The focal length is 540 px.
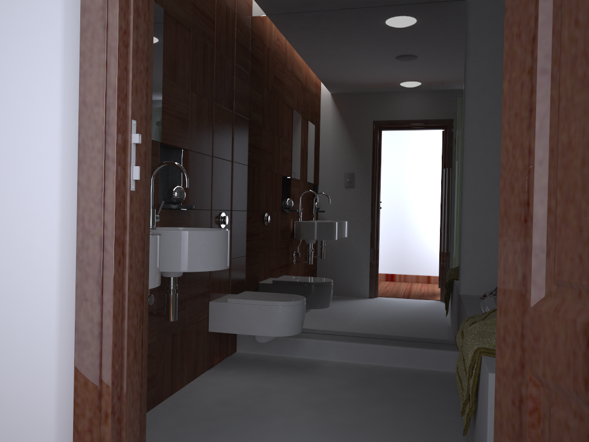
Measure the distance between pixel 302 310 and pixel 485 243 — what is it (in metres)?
1.25

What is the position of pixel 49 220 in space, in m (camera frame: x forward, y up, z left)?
(1.10, 0.00, 0.50)

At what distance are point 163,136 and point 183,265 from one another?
0.76 metres

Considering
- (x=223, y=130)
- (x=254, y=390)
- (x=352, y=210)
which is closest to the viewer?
(x=254, y=390)

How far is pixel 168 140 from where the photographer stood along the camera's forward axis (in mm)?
2635

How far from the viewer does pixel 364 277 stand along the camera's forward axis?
140 inches

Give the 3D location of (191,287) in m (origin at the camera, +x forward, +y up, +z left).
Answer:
(2.93, -0.36, 0.56)

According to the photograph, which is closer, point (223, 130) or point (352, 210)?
point (223, 130)

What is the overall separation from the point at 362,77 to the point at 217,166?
1.15 m

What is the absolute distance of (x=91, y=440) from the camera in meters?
1.02

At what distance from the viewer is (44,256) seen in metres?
1.10

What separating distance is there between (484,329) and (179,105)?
1800mm

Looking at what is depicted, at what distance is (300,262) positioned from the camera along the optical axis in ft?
12.0

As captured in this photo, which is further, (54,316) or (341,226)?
(341,226)

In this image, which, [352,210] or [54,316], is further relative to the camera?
[352,210]

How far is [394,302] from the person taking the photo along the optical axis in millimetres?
3515

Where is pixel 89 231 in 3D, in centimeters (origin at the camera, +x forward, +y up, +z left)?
(101, -2, 39)

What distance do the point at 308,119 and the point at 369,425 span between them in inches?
80.6

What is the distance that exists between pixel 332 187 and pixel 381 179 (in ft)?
1.07

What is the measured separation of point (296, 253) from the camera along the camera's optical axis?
368cm

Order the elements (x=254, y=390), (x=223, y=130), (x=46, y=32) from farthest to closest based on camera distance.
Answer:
(x=223, y=130) → (x=254, y=390) → (x=46, y=32)

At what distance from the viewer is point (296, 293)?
368cm

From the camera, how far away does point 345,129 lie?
3582mm
